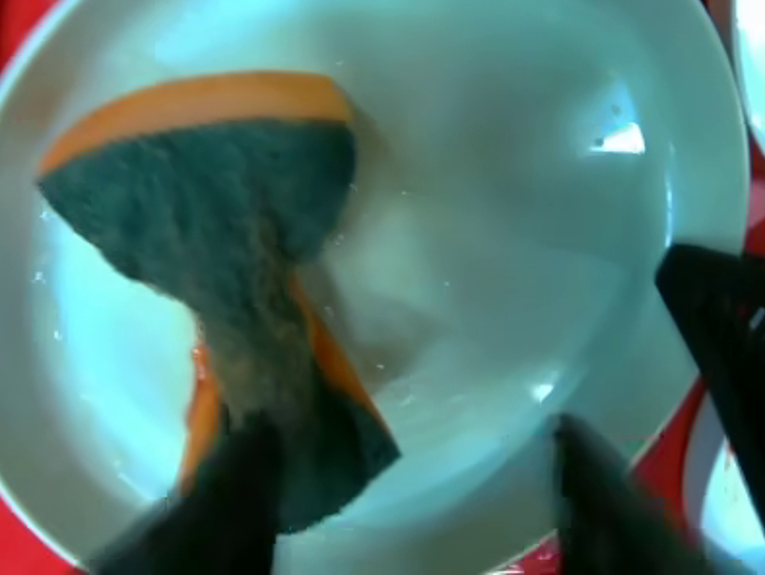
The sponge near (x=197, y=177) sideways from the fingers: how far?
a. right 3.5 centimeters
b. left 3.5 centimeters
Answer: b. left 3.5 centimeters
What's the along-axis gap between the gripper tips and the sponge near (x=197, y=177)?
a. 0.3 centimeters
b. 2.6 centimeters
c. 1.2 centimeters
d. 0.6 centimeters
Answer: b. 2.6 centimeters
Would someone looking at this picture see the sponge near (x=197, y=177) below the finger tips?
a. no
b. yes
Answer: a. no
